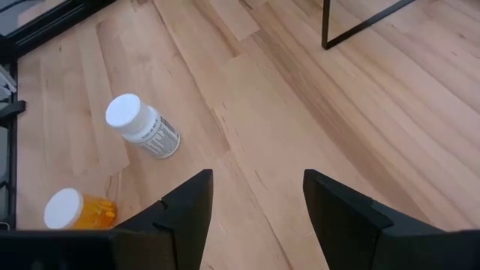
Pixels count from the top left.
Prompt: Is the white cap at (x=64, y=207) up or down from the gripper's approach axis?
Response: Down.

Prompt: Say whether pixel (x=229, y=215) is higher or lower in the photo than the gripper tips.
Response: Lower.

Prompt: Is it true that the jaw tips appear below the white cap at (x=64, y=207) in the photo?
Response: No.

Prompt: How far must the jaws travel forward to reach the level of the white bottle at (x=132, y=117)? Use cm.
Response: Approximately 15.6 cm.

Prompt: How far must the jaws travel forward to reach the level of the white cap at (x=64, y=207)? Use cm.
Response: Approximately 12.7 cm.

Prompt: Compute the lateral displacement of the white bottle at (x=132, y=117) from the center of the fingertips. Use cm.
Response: Left 12.4 cm.

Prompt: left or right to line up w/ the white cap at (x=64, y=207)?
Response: Left.

